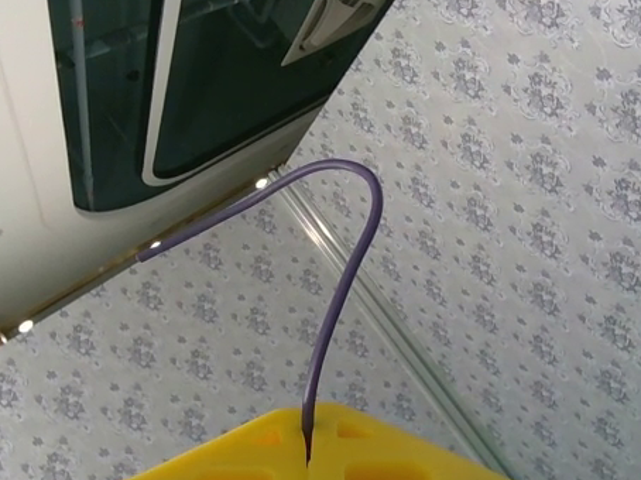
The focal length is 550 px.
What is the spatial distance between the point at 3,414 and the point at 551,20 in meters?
0.80

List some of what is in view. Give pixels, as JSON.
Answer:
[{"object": "purple cable", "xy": [349, 267]}]

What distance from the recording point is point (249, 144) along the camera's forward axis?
14.625 ft

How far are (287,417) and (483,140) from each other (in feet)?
1.93

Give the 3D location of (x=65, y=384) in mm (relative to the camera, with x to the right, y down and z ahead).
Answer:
(-357, 202, 760)

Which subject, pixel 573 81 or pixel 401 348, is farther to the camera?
pixel 401 348

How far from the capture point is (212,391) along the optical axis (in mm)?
827

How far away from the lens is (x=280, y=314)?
907mm

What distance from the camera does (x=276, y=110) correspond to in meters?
4.44

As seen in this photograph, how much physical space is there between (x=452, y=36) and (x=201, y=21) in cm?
268.9

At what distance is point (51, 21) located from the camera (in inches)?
80.49

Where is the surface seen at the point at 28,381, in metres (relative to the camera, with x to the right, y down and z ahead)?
(-0.401, 0.195, 0.745)

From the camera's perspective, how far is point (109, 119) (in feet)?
10.04

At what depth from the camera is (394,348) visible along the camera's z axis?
952 mm

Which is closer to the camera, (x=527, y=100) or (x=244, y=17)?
(x=527, y=100)

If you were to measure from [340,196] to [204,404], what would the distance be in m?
0.38

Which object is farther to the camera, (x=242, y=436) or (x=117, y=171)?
(x=117, y=171)

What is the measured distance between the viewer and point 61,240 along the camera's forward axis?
3.43 m
